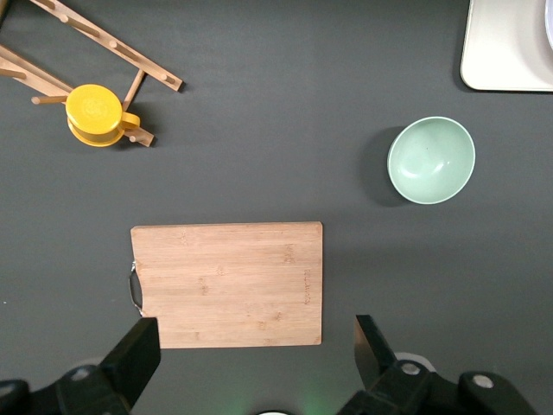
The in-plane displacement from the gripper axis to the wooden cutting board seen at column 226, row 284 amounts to 8.4 centimetres left and 10.6 centimetres down.
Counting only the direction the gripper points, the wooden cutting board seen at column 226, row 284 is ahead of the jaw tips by 42.8 centimetres.
